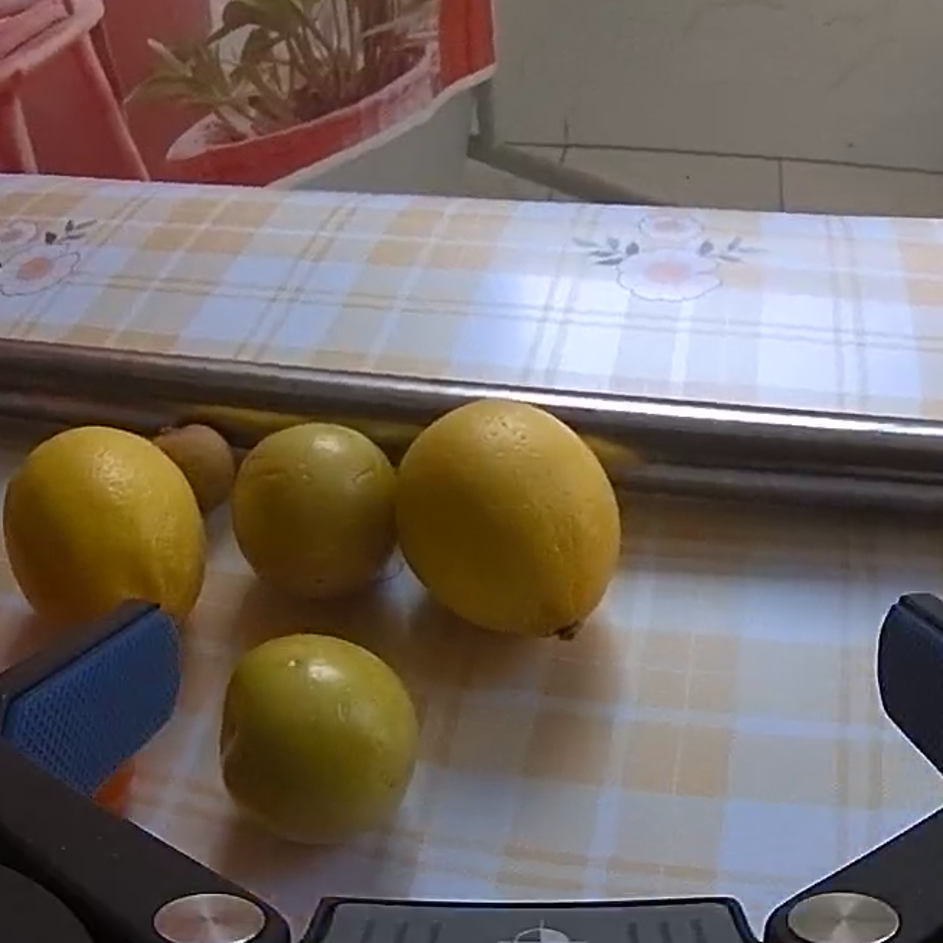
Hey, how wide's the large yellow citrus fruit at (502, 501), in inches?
2.2 in
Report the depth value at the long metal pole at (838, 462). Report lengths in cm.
29.0 cm
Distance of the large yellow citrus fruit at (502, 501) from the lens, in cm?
25.3 cm
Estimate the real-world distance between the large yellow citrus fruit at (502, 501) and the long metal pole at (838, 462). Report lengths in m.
0.099 m
